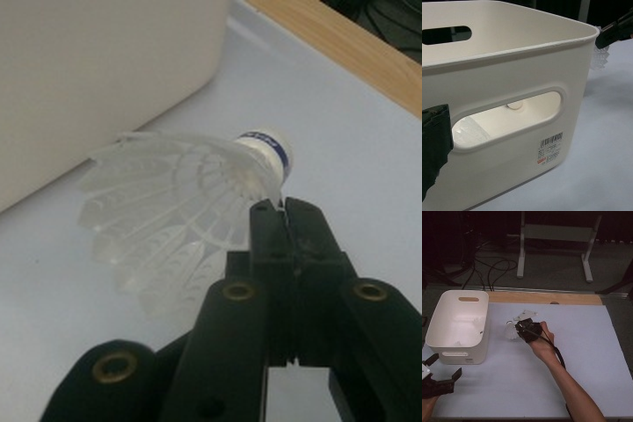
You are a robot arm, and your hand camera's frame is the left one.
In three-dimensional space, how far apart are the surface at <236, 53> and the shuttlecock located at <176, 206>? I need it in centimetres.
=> approx 19.0 cm
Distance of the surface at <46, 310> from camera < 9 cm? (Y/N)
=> N
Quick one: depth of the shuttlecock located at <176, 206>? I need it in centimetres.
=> That's 15.1 cm.
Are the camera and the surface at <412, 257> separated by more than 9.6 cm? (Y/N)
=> Y
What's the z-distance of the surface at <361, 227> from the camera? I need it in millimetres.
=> Close to 223 mm.
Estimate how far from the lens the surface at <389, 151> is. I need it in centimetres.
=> Around 25.6 cm.
